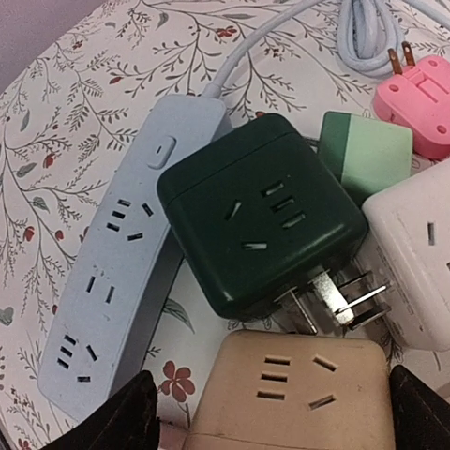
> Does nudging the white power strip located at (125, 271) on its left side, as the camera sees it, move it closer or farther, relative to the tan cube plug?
closer
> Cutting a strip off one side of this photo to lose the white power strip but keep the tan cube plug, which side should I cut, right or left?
left
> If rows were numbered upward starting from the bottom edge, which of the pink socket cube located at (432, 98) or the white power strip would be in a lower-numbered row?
the white power strip
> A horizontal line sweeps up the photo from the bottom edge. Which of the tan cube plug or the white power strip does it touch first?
the tan cube plug
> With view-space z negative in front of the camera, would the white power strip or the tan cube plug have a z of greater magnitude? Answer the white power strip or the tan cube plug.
the white power strip
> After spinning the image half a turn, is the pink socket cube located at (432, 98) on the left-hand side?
yes
